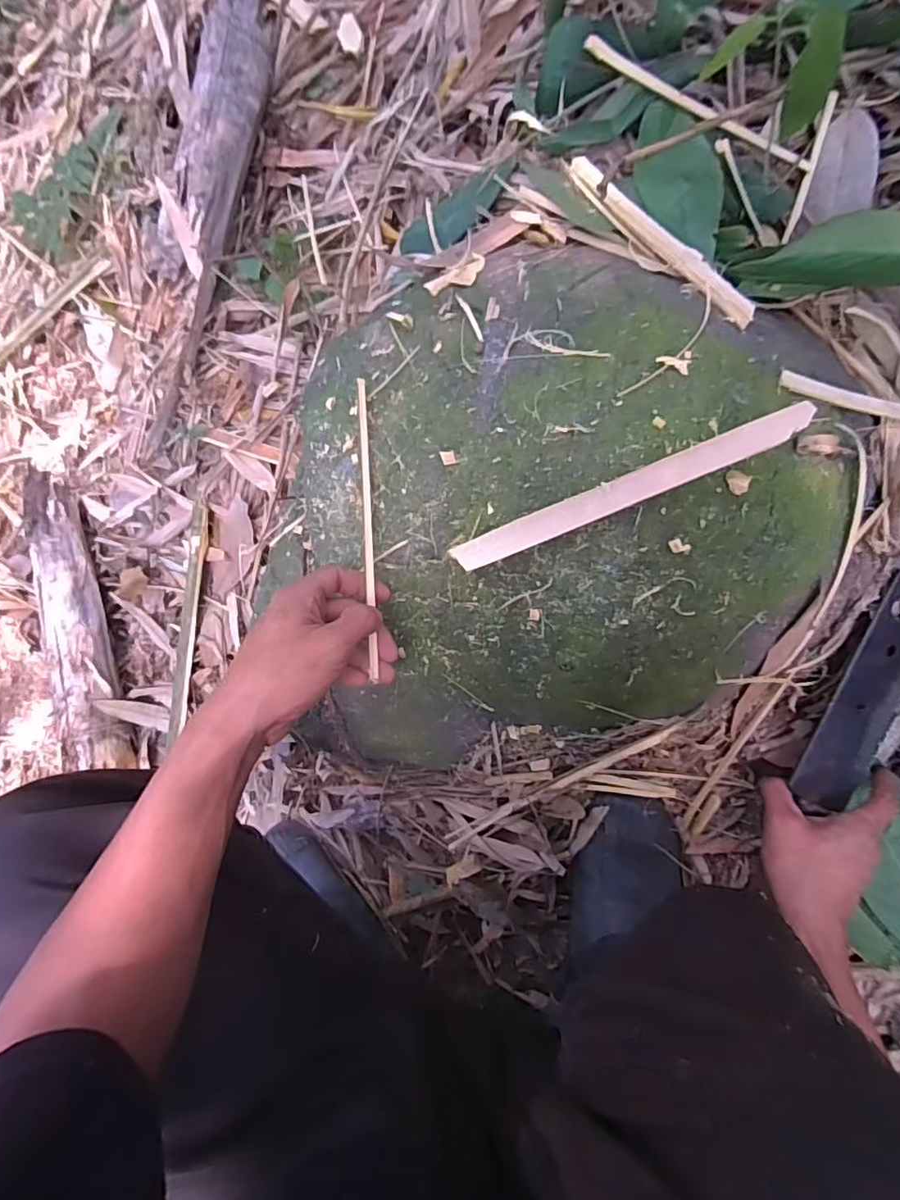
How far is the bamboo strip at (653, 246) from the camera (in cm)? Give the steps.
Edges: (566, 164), (753, 321)
True size ≈ 18.8 cm
Apparent size = √((753 - 566)² + (321 - 164)²) = 244 px
Focal length ≈ 550 px
Distance from the camera = focal length · true size / apparent size = 550 · 18.8 / 244 = 42.4 cm
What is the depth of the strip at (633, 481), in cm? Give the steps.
Edges: (456, 563), (816, 412)
True size ≈ 25.6 cm
Apparent size = √((816 - 456)² + (563 - 412)²) = 390 px
Distance from the camera = focal length · true size / apparent size = 550 · 25.6 / 390 = 36.1 cm
